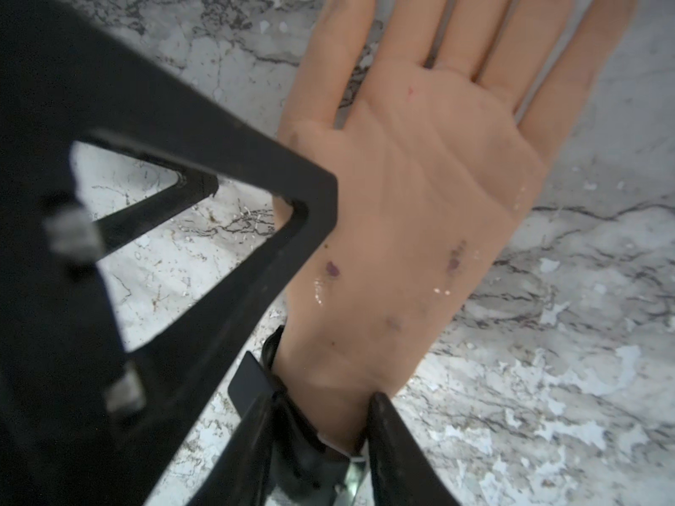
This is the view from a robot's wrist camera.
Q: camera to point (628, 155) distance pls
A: 11.5 centimeters
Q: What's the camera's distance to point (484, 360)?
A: 13.5 centimeters
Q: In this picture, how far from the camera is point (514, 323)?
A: 13.1 centimeters
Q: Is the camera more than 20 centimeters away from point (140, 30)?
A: no
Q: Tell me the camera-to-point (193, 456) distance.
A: 16.7 centimeters
